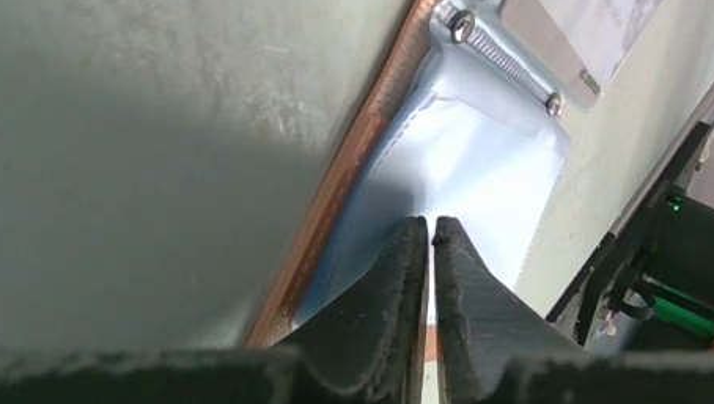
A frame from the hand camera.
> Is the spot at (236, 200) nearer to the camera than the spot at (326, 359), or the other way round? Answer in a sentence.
The nearer one is the spot at (326, 359).
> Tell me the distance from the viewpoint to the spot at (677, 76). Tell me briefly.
Roughly 35.3 centimetres.
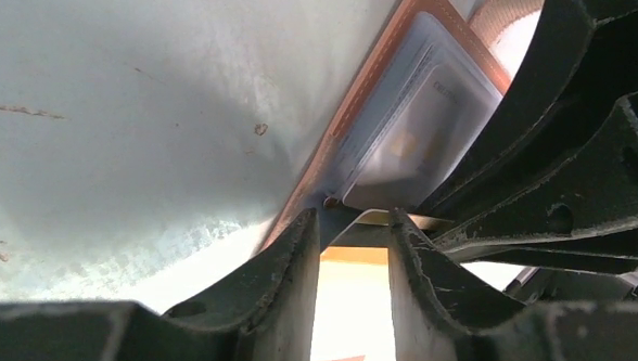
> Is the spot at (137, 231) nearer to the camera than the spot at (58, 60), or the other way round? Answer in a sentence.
The nearer one is the spot at (58, 60).
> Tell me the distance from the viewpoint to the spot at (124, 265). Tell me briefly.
Roughly 12.6 centimetres.
